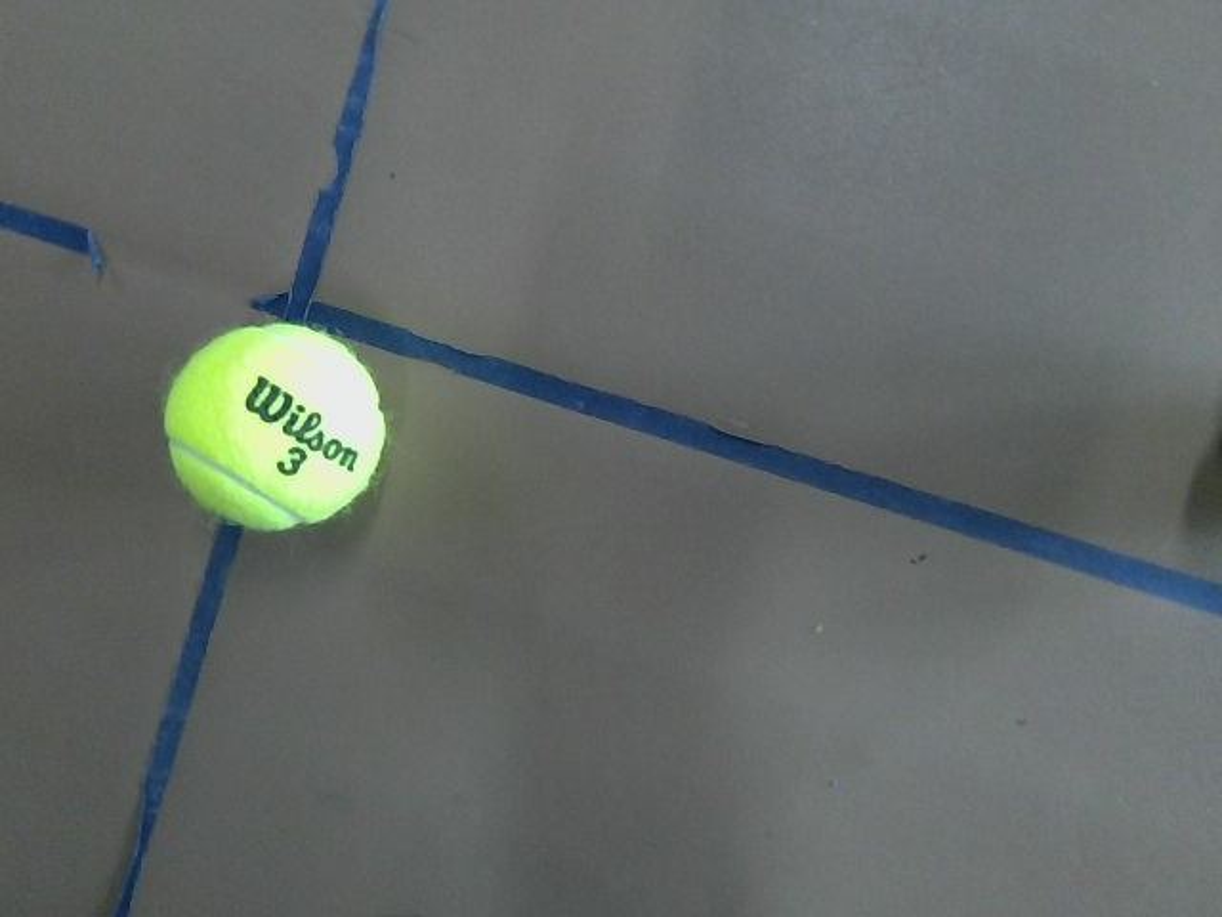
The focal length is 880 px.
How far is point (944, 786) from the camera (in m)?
0.307
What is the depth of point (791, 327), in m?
0.310
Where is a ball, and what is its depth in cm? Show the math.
Pixel: (273, 415)
Endpoints: (171, 448), (378, 402)
Apparent size = √((378 − 171)² + (448 − 402)²) = 212 px
Real size ≈ 6.4 cm
Depth = focal length × real size / apparent size = 880 × 6.4 / 212 = 26.6 cm
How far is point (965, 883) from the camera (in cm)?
30.7
